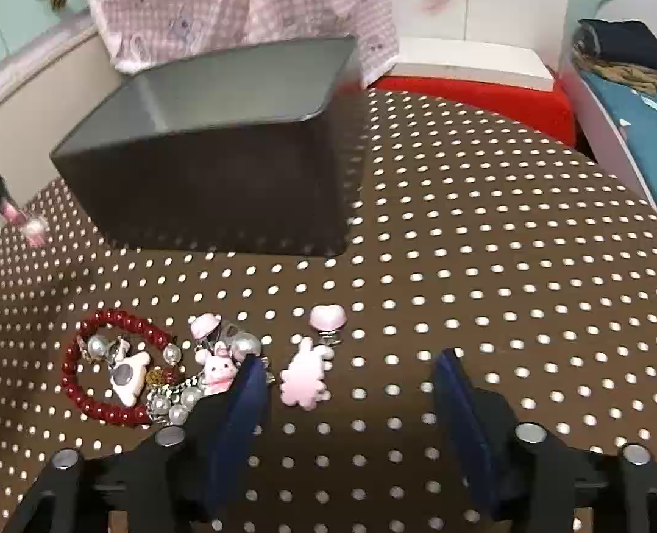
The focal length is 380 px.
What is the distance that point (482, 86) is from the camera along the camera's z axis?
98.4 centimetres

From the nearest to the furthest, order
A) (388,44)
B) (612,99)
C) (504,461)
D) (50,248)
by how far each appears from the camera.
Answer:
1. (504,461)
2. (50,248)
3. (612,99)
4. (388,44)

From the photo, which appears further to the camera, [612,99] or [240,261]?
[612,99]

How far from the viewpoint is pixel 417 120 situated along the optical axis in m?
0.23

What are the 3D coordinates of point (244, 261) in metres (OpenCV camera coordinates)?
(-0.039, -0.002, 0.172)

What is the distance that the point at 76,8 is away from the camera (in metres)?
0.63

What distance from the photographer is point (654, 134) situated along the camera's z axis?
652 mm

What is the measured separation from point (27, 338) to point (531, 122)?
50.18 inches

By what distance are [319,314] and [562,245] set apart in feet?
0.38

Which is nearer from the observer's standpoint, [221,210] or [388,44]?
[221,210]

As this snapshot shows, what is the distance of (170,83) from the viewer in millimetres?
167

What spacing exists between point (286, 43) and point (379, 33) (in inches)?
41.03

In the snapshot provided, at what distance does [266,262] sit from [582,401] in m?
0.14

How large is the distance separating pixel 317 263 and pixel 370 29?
109.0cm

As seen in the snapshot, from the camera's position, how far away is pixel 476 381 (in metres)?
0.12

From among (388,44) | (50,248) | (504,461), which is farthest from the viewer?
(388,44)

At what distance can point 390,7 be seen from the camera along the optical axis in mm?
1033

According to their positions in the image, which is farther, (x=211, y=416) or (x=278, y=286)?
(x=278, y=286)

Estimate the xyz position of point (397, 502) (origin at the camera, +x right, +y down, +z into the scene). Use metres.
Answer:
(0.021, 0.074, 0.100)

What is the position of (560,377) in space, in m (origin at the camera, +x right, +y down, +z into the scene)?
(0.085, 0.041, 0.115)

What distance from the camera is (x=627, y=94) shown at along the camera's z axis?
0.77 meters

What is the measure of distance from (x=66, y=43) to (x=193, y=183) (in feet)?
2.92

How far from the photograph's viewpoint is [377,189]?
0.625 ft
